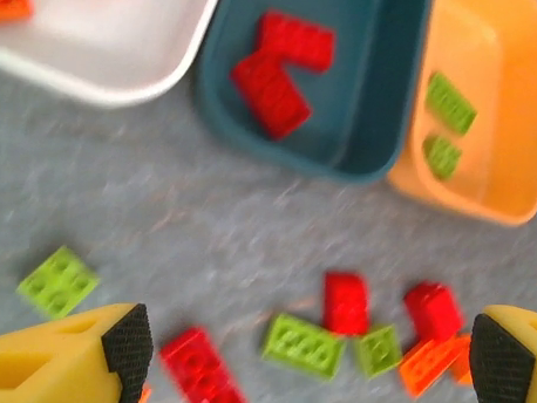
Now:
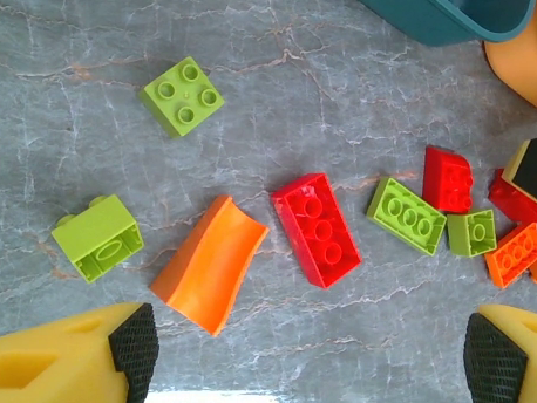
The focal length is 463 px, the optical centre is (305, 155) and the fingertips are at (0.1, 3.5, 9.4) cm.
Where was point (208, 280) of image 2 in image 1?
out of view
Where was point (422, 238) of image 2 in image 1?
[321, 364]
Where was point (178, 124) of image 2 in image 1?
[52, 313]
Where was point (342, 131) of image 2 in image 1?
[232, 275]
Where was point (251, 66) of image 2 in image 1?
[134, 233]
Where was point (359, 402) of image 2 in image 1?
out of view
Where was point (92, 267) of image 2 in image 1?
out of view
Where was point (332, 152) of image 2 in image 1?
[222, 297]
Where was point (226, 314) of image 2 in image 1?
out of view
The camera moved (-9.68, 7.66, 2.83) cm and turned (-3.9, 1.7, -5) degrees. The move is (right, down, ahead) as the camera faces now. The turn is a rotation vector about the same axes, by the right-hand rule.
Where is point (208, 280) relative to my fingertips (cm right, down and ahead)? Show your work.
In image 1: out of view, so can't triangulate
Depth by eye ≈ 23.6 cm
Right of the camera = (x - centre x) · depth / focal length = (208 - 305) · 23.6 / 463 = -4.9 cm
Down from the camera = (y - centre y) · depth / focal length = (280 - 155) · 23.6 / 463 = 6.4 cm
Offset = (right, down, depth) - fingertips = (-4.9, 6.4, 23.6) - (0.1, 3.5, 9.4) = (-5.0, 2.9, 14.2) cm
Between the fingers? no
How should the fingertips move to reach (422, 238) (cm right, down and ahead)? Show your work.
In image 1: (321, 364)
Lens distortion: small
Corrected for the turn = (321, 364) rotated by (3.9, -1.7, 5) degrees = (291, 327)
Disparity in x = 291 - 422 = -131 px
Pixels from centre = 291 - 305 = -14 px
Depth = (focal length · move right - pixels from centre · move ahead) / disparity = (463 · (-9.68) - (-14) · 2.83) / (-131) = (-4481.84 - (-39.62)) / (-131) = -4442.22 / (-131) = 33.9 cm
Right of the camera = (x - centre x) · depth / focal length = (422 - 305) · 33.9 / 463 = 8.6 cm
Down from the camera = (y - centre y) · depth / focal length = (238 - 155) · 33.9 / 463 = 6.1 cm
Offset = (right, down, depth) - fingertips = (8.6, 6.1, 33.9) - (0.1, 3.5, 9.4) = (8.5, 2.6, 24.5) cm
Between the fingers? no
